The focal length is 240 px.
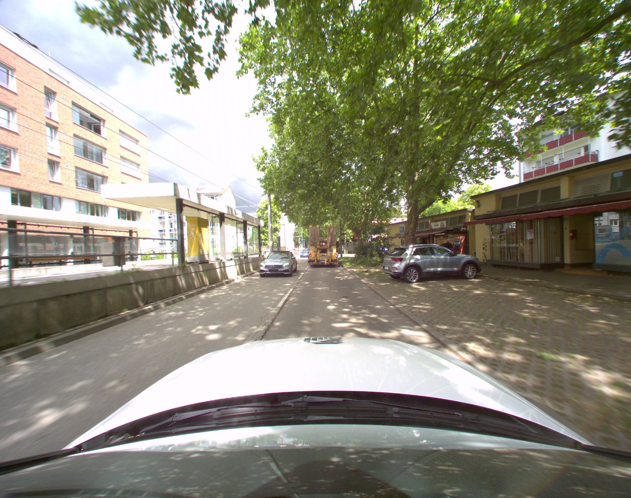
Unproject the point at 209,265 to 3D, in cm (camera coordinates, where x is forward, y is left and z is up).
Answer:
(986, 462, -73)

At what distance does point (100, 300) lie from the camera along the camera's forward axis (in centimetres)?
499

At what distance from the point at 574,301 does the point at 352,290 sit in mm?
5809

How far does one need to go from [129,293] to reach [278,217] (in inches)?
2961

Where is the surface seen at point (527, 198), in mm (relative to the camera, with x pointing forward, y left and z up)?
(11740, -10347, 2426)

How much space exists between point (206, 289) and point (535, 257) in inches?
550

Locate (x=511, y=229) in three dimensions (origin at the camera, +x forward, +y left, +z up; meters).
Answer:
(11.70, -9.51, 0.89)

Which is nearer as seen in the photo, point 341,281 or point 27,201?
point 341,281

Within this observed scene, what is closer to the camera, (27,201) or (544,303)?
(544,303)

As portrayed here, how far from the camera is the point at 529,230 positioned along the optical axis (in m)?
10.6

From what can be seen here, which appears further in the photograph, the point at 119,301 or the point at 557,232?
the point at 557,232

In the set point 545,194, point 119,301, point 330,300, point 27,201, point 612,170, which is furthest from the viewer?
point 27,201

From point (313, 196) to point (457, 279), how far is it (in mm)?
7506

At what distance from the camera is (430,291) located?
8.03 meters

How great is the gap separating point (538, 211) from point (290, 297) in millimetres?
11038

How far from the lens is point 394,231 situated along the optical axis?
29144 millimetres

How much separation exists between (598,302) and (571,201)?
5223mm

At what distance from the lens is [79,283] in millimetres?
4536

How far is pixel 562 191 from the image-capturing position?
395 inches

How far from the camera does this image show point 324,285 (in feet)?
33.3

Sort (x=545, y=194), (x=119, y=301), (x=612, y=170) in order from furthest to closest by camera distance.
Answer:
(x=545, y=194), (x=612, y=170), (x=119, y=301)

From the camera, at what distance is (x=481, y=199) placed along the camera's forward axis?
46.3 feet

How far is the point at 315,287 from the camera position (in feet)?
31.3
